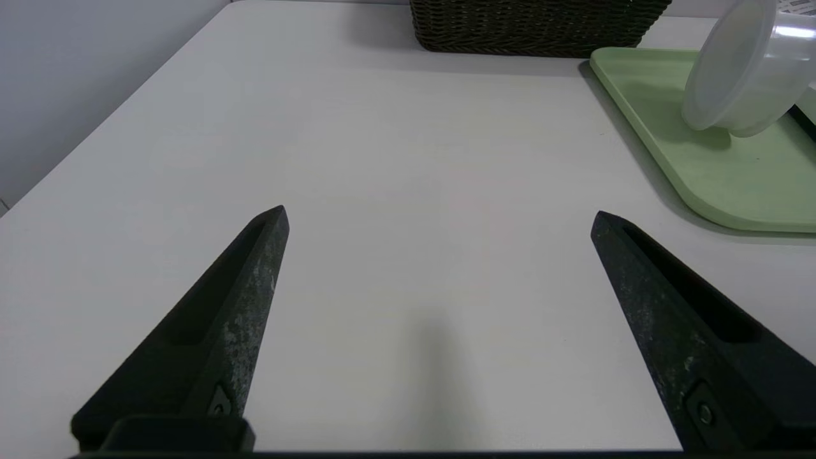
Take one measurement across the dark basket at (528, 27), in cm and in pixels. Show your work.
True size: about 23.5 cm
Opposite edges: (414, 28), (648, 28)
Apparent size = 648 - 414 = 234 px
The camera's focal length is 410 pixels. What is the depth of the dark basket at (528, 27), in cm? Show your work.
Distance = focal length * true size / apparent size = 410 * 23.5 / 234 = 41.2 cm
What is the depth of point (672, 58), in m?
0.427
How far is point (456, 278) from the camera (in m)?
0.220
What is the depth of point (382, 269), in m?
0.223
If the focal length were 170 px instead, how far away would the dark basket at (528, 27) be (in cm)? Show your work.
Distance = focal length * true size / apparent size = 170 * 23.5 / 234 = 17.1 cm
